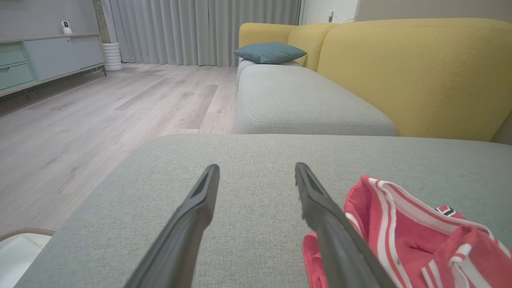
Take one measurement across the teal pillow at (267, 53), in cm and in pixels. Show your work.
True span ≈ 65.4 cm
Opposite edges: (233, 53), (307, 53)
Apparent span = 307 - 233 = 74 px
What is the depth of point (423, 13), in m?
0.93
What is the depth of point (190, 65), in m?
3.39
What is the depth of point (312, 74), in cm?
125.0
